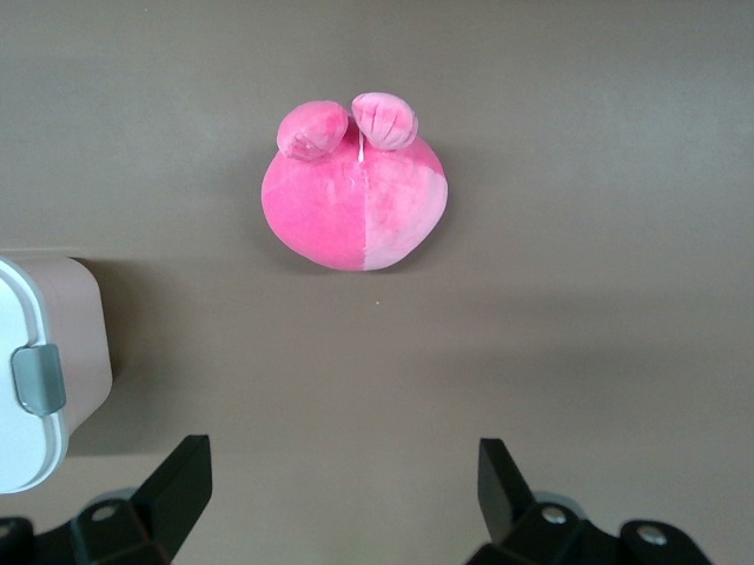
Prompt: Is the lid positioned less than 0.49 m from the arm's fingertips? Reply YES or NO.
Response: YES.

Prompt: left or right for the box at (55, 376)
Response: Left.

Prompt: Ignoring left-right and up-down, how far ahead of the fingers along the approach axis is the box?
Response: 0.255 m.

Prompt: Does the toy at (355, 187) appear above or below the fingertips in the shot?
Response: Above.

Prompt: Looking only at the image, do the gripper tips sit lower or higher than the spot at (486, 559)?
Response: Higher.

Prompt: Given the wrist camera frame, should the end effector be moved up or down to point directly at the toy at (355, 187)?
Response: Up.

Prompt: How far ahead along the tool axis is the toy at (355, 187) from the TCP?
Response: 0.254 m.

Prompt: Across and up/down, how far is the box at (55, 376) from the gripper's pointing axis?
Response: Left: 0.289 m / down: 0.055 m.

